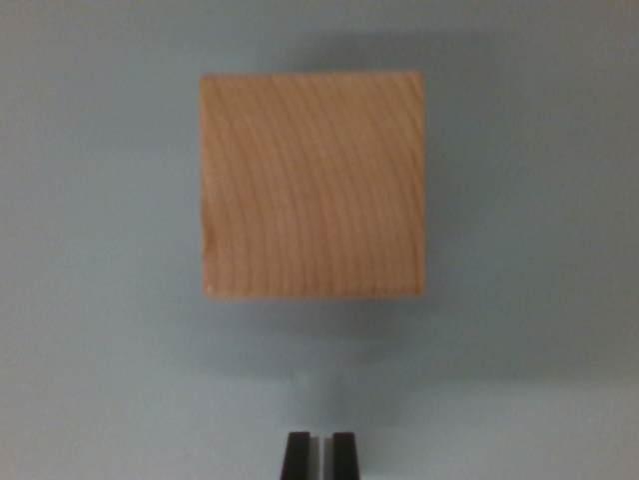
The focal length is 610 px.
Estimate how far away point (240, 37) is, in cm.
16.3
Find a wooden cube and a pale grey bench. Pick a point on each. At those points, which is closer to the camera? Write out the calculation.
Wooden cube: at (313, 185), depth ≈ 12.0 cm
Pale grey bench: at (90, 300), depth ≈ 16.3 cm
Comparison: 12.0 < 16.3
Closer: wooden cube
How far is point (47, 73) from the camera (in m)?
0.162
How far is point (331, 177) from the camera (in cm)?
11.9
